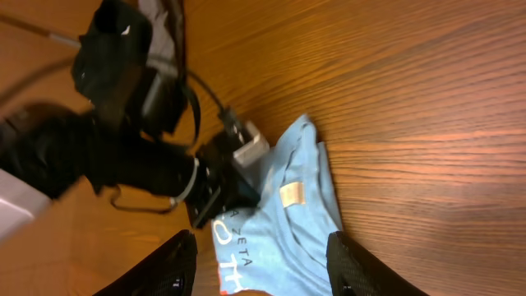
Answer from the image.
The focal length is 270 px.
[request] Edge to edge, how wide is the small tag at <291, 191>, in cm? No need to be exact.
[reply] 3
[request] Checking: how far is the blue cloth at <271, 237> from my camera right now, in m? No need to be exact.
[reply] 0.35
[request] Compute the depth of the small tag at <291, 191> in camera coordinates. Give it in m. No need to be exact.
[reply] 0.34
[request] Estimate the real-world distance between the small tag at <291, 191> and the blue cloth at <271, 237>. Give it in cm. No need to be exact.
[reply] 7
